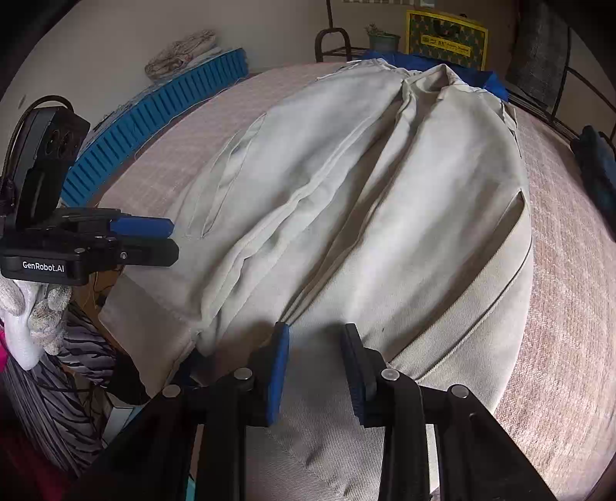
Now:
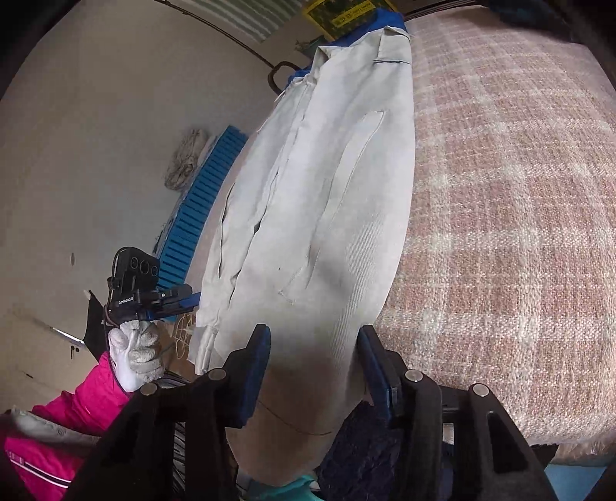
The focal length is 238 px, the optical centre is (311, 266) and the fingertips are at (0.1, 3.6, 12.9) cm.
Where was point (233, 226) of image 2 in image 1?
[248, 173]
